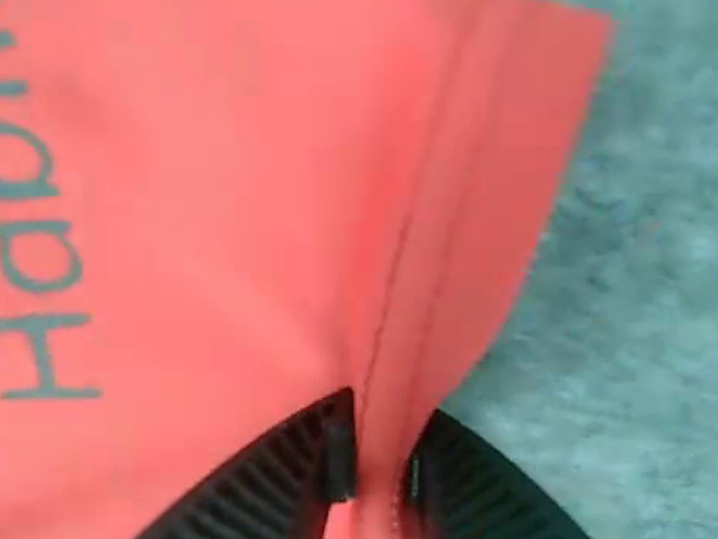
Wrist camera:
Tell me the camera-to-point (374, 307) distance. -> 0.116m
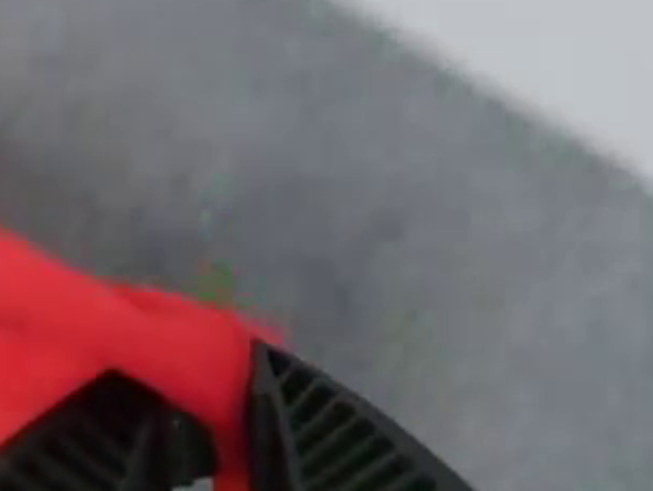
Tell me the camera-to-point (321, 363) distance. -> 0.302m
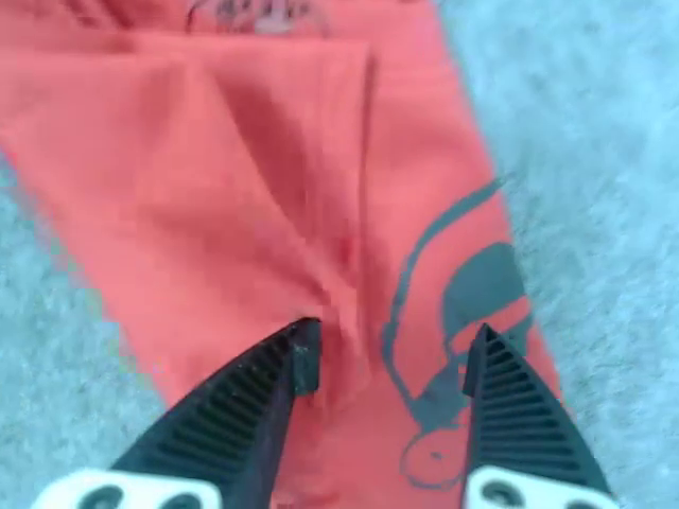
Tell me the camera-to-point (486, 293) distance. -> 0.153m
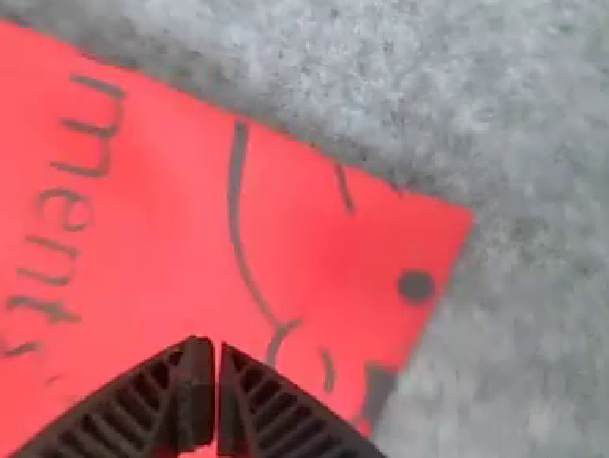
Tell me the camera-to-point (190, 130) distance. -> 0.169m
